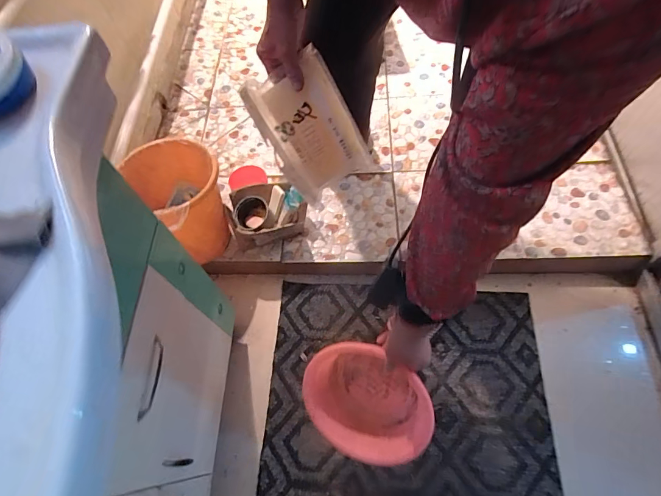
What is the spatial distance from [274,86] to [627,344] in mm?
1011

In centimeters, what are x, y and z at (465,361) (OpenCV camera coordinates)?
(32.9, 27.7, 95.6)

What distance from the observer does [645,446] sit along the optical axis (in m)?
0.893

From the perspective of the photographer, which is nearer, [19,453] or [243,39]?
[19,453]

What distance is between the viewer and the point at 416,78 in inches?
52.23

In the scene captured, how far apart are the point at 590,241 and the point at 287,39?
884 mm

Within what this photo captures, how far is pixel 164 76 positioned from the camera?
131.3 cm

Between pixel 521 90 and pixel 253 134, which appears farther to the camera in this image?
pixel 253 134

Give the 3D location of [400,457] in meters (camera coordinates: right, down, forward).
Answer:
(0.130, 0.390, 0.726)

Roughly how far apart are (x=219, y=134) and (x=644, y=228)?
1.218 meters

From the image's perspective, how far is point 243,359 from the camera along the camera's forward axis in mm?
965

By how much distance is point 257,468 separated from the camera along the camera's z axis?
86.4 cm

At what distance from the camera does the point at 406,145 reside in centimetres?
119.2

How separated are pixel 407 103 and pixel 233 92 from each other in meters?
0.600

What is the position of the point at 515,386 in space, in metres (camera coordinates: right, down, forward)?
(0.435, 0.325, 0.927)

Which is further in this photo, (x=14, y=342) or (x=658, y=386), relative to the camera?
(x=658, y=386)

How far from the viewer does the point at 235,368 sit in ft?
3.113

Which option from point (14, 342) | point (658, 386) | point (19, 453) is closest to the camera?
point (19, 453)

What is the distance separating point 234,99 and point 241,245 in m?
0.597

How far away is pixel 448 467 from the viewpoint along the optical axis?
85.7cm

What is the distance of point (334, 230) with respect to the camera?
3.475 ft

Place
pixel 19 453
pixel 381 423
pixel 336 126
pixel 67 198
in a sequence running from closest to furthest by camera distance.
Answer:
pixel 19 453
pixel 67 198
pixel 336 126
pixel 381 423

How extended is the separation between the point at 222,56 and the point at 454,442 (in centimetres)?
143.8
